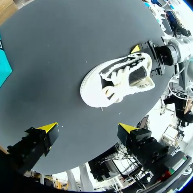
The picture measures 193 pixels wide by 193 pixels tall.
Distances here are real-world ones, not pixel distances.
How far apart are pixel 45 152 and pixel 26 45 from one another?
0.258m

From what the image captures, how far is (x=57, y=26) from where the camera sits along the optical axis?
15.8 centimetres

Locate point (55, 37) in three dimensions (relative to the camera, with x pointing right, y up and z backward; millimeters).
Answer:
(-105, 159, -168)

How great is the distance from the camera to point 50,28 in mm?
153

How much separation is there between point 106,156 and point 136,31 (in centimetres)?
131.0

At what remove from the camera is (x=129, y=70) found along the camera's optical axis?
16.6 centimetres

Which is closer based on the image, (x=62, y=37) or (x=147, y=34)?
(x=62, y=37)

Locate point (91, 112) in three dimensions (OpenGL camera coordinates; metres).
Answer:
(-0.013, -0.048, -0.252)

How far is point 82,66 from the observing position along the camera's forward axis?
0.697 feet

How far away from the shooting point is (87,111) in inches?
9.70

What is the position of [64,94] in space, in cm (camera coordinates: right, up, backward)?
(-8.4, 0.6, -21.3)

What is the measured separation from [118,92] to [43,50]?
214mm

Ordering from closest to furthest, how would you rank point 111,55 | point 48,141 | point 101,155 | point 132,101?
point 48,141 → point 111,55 → point 132,101 → point 101,155

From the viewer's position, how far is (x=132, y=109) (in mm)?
312

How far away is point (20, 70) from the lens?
0.503ft

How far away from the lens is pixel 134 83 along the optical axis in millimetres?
189

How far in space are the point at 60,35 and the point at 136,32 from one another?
28.7cm

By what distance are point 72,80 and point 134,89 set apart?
0.507 feet

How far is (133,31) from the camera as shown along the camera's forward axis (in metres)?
0.240

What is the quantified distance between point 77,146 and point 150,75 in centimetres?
36.7

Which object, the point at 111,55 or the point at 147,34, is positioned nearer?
the point at 111,55

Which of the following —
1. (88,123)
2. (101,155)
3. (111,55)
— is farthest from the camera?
(101,155)

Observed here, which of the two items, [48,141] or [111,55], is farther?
[111,55]
